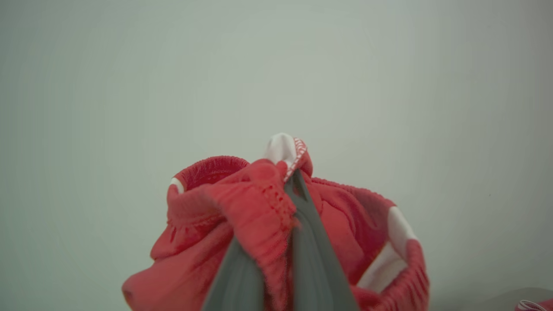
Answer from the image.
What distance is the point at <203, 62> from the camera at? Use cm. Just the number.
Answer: 37.6
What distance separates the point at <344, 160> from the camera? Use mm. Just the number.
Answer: 447
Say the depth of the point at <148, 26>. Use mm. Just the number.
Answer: 341
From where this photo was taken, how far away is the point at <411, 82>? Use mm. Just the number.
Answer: 431
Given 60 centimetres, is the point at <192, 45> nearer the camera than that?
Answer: Yes.
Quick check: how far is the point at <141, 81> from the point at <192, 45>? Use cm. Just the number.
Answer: 11.2
